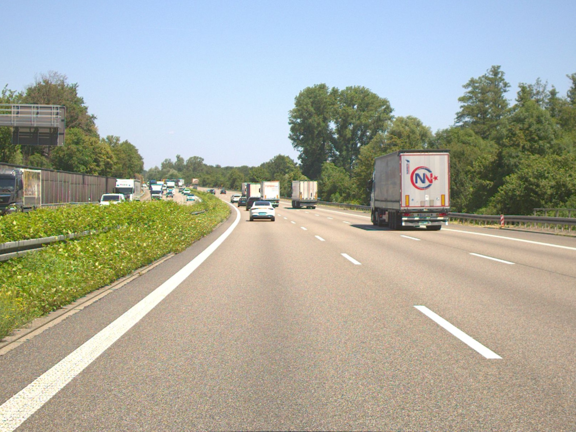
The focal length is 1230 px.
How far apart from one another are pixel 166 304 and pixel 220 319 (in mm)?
2279

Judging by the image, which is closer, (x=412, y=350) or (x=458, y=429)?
(x=458, y=429)

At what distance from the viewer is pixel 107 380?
1044cm

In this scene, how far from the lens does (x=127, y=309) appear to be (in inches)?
676

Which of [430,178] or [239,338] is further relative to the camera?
[430,178]

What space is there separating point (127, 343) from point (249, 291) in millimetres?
7252

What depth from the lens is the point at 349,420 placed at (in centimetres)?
854

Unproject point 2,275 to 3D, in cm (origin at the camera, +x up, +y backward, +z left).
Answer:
(-85, -1781, 412)

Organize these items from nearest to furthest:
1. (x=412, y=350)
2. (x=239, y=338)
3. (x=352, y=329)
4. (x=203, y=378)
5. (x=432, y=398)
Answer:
(x=432, y=398)
(x=203, y=378)
(x=412, y=350)
(x=239, y=338)
(x=352, y=329)

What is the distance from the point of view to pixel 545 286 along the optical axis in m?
21.7

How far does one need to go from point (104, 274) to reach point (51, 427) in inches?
526

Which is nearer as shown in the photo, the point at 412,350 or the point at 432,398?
the point at 432,398

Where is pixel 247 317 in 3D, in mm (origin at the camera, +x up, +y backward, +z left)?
(-1304, -15992, 527)

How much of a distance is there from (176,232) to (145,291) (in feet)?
54.1

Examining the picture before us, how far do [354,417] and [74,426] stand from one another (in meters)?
1.95

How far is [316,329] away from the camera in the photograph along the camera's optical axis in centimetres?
1462

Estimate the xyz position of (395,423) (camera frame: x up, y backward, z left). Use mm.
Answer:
(-1415, -8488, -743)

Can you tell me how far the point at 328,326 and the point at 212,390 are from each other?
5035 mm

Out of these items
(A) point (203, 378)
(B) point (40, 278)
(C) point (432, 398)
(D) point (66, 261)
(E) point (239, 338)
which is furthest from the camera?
(D) point (66, 261)

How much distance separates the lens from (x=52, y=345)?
509 inches

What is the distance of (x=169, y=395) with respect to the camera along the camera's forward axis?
9.74 meters

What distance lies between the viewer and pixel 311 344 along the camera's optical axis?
13087 millimetres

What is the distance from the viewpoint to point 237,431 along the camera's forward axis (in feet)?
27.0
